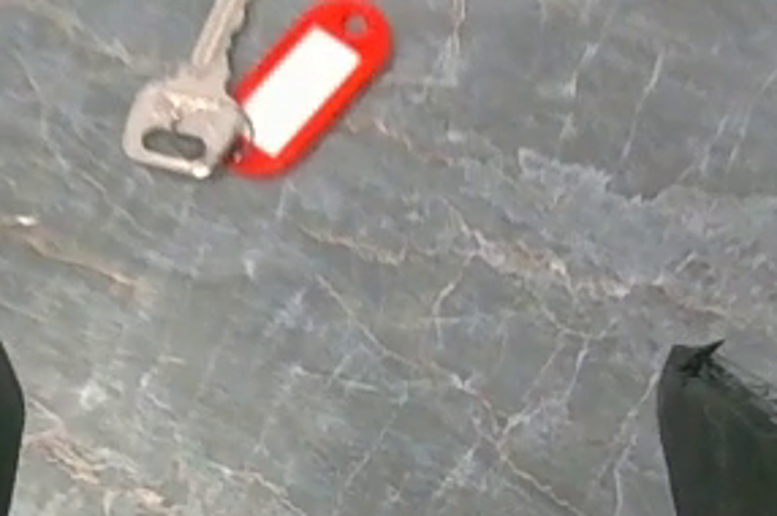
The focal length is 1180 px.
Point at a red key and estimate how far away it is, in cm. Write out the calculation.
Position in the image: (294, 90)
Opposite edges: (228, 166), (376, 7)
Apparent size = √((376 - 228)² + (166 - 7)²) = 217 px
Real size ≈ 4.9 cm
Distance = focal length × real size / apparent size = 1180 × 4.9 / 217 = 26.6 cm
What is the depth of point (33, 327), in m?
0.245
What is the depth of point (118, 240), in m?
0.250
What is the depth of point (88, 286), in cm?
24.7
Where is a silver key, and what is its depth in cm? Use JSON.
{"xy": [183, 129], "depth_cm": 25.6}
